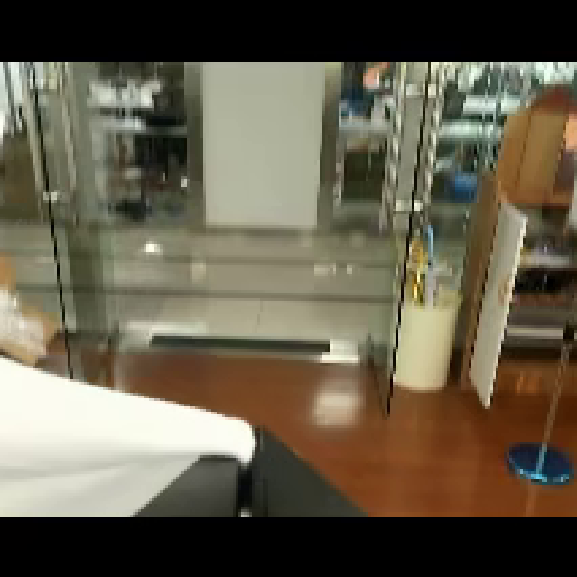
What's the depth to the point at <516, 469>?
about 1.175 m

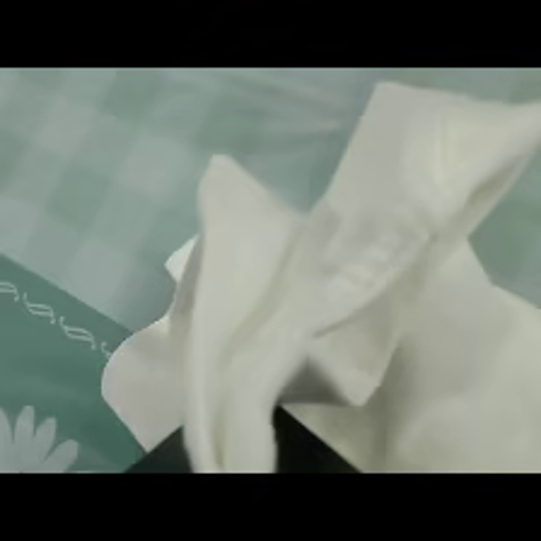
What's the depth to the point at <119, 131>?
about 0.368 m

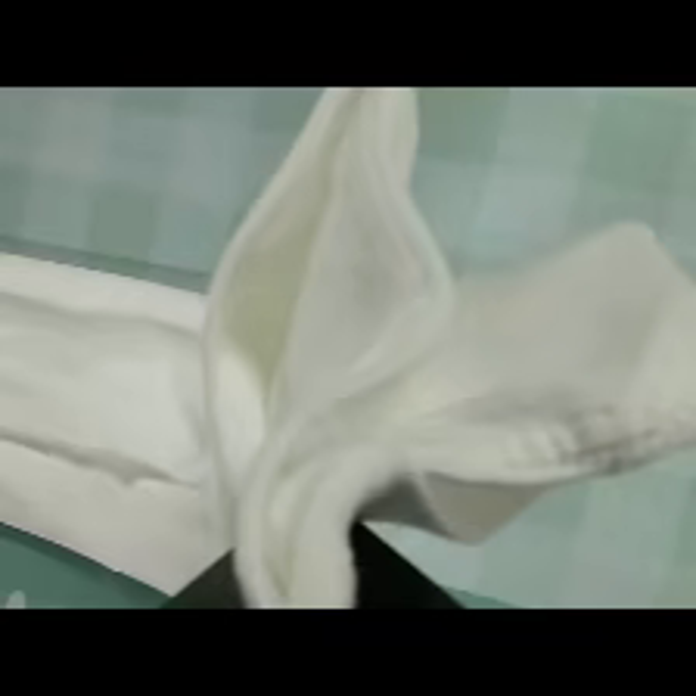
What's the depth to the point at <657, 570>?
about 0.333 m

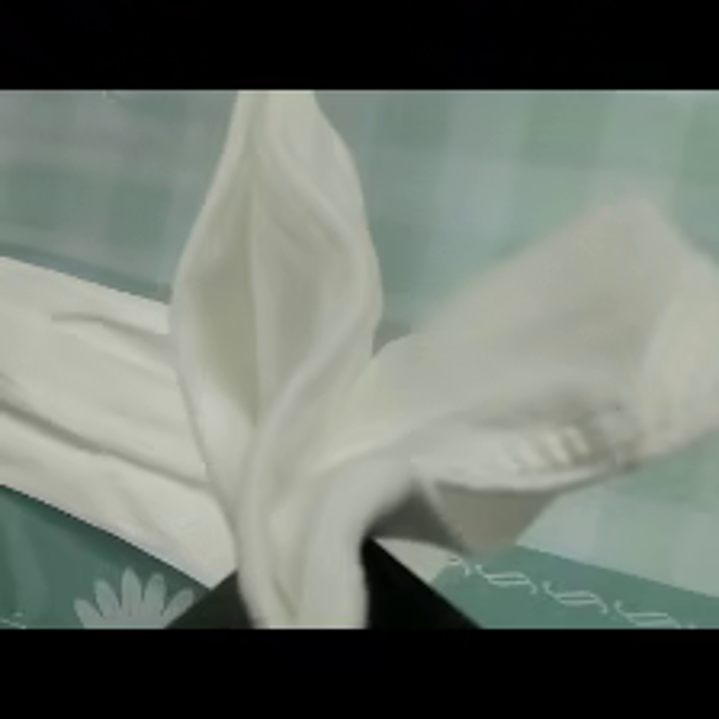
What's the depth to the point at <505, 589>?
about 0.393 m

